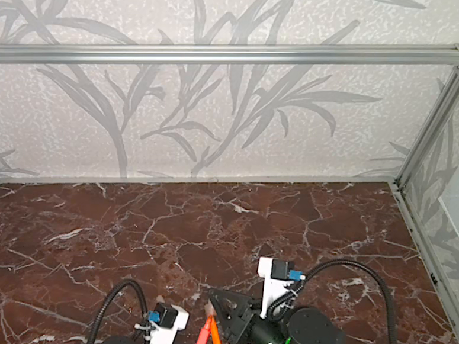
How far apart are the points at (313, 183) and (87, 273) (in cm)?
67.7
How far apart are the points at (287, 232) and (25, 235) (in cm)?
67.7
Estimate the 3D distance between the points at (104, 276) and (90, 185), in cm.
31.5
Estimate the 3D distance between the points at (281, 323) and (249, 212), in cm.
55.1
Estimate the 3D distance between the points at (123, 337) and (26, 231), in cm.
61.3
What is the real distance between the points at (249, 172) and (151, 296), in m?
0.497
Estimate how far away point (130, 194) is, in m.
1.215
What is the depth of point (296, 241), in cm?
110.9
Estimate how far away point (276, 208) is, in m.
1.179
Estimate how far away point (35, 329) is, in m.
0.954
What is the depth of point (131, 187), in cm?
122.8
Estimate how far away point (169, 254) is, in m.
1.083
